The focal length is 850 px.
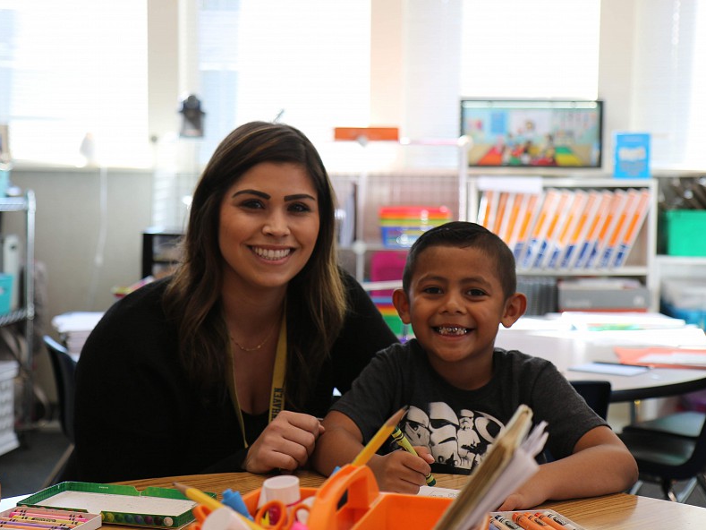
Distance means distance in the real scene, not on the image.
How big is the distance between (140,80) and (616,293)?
2642 millimetres

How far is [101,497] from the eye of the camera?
1.05 m

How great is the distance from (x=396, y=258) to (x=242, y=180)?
2515 millimetres

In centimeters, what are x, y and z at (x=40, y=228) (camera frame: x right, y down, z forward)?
(-167, -19, 454)

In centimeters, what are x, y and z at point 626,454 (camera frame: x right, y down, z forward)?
(38, 26, 118)

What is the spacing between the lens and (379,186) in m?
4.39

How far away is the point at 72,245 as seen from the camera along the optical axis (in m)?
4.53

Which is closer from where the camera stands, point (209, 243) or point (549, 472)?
point (549, 472)

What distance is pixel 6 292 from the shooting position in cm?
390

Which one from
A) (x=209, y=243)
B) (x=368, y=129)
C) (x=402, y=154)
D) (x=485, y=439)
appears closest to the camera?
(x=485, y=439)

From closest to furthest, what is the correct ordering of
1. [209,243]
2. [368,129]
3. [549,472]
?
1. [549,472]
2. [209,243]
3. [368,129]

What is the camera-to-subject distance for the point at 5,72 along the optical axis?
4495 millimetres

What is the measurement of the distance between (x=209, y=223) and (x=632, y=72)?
3276 millimetres

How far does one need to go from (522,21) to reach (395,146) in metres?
0.91

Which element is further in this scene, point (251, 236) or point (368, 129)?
point (368, 129)

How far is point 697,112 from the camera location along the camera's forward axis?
428 cm

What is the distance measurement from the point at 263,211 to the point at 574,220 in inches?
103

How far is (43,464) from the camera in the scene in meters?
3.70

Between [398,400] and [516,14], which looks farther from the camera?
[516,14]

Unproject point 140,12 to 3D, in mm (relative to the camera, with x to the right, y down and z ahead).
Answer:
(-1110, -1313, 4424)

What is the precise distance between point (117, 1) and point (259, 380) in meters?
3.35

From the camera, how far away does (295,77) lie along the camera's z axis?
4.43 m

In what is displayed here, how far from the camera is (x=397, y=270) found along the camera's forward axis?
13.2 feet
